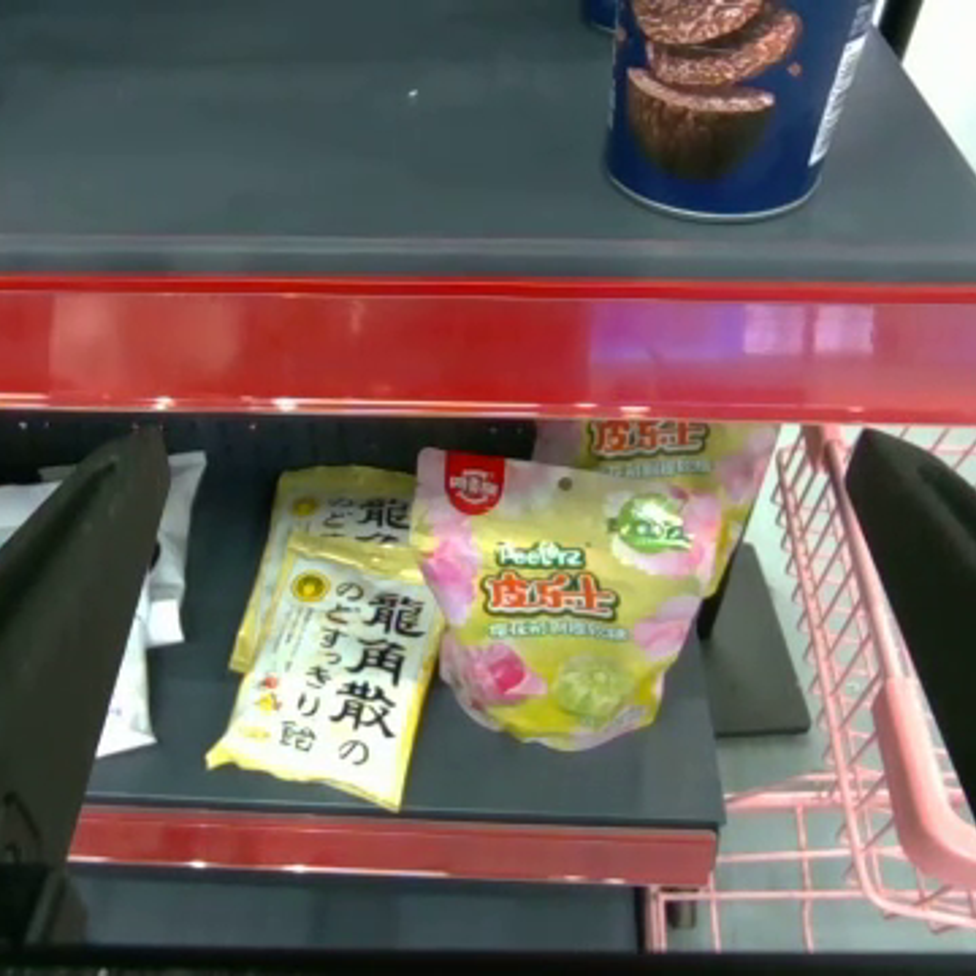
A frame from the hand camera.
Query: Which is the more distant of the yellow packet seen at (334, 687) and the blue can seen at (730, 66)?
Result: the yellow packet
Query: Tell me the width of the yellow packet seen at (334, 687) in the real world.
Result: 11.9 cm
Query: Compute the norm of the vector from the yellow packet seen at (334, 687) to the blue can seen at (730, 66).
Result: 46.5 cm
